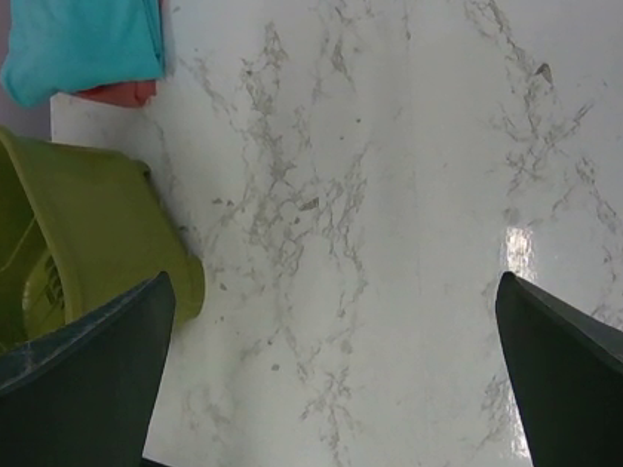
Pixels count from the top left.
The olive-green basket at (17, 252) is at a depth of 0.800 m.
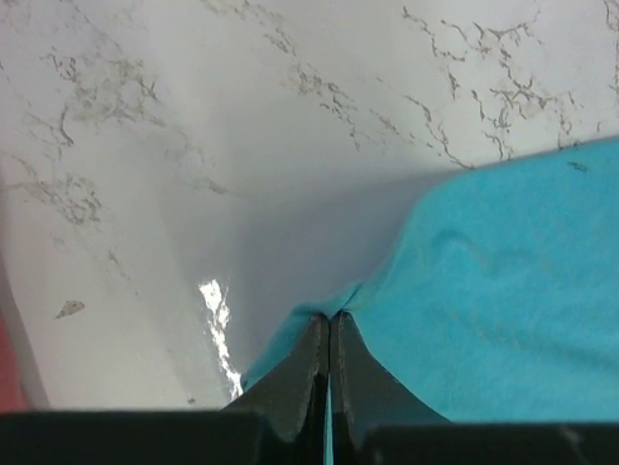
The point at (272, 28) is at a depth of 0.196 m.
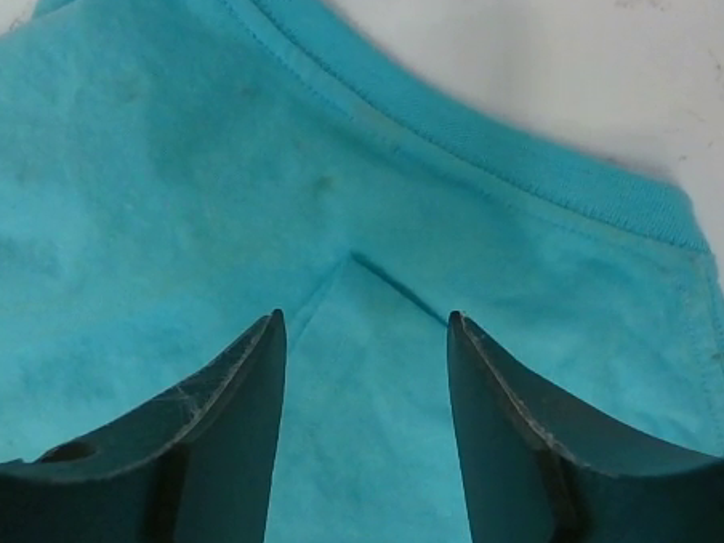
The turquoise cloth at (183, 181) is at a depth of 0.167 m.
